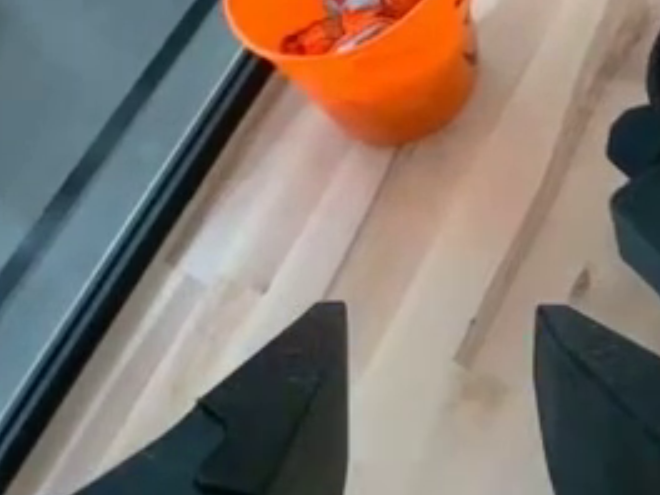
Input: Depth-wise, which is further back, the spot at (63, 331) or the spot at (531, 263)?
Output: The spot at (63, 331).
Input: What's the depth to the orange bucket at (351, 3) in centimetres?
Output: 49.9 centimeters.
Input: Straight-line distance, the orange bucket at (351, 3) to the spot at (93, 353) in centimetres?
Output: 28.6 centimeters.
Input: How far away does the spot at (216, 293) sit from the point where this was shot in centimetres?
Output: 53.5 centimeters.
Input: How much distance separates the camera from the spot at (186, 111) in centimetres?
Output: 186.6 centimeters.
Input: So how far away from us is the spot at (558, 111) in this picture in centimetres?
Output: 49.1 centimeters.
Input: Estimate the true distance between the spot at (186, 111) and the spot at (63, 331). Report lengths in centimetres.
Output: 137.5 centimeters.
